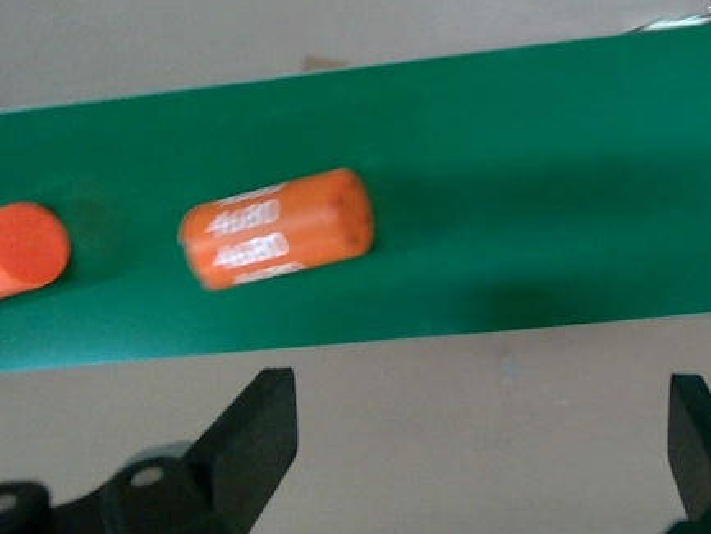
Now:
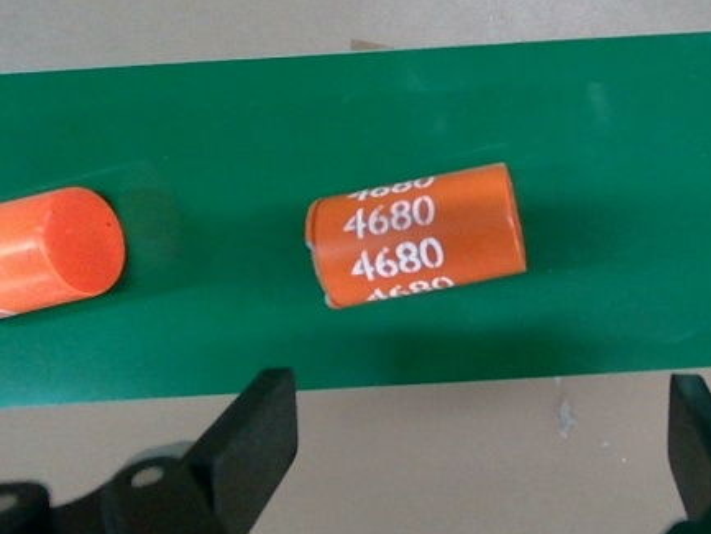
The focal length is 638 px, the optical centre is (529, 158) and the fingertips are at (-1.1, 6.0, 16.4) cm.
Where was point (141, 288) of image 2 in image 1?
[83, 277]
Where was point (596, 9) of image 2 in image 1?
[509, 14]
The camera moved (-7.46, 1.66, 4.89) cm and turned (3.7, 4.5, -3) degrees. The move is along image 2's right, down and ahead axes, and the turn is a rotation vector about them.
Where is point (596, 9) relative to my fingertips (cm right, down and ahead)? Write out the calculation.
Match in image 1: (509, 14)
Lens distortion: small
Corrected for the turn = (509, 14) rotated by (-3.7, -4.5, 3) degrees = (466, 54)
Shift in x = 466 - 596 = -130 px
Pixels from centre = 466 - 529 = -63 px
Depth = (focal length * move right - pixels from centre * move ahead) / shift = (638 * (-7.46) - (-63) * 4.89) / (-130) = (-4759.48 - (-308.07)) / (-130) = -4451.41 / (-130) = 34.2 cm
Right of the camera = (x - centre x) * depth / focal length = (596 - 529) * 34.2 / 638 = 3.6 cm
Down from the camera = (y - centre y) * depth / focal length = (9 - 158) * 34.2 / 638 = -8.0 cm
Offset = (right, down, depth) - fingertips = (3.6, -8.0, 34.2) - (-1.1, 6.0, 16.4) = (4.7, -14.0, 17.8) cm
If I closed now, would that point be between the fingertips? no
